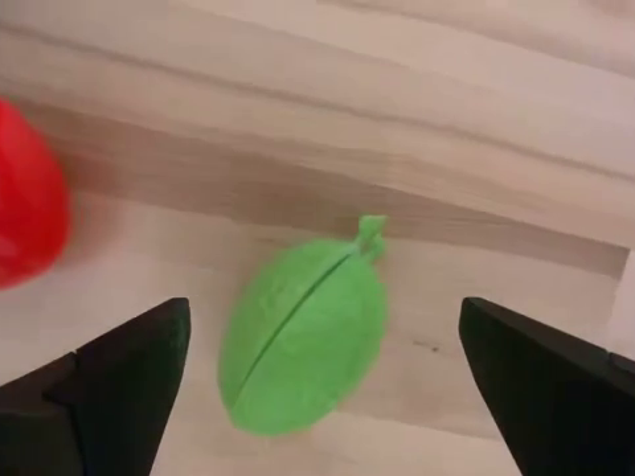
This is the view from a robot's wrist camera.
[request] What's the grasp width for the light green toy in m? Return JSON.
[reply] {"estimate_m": 0.052}
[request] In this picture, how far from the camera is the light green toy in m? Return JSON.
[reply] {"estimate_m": 0.131}
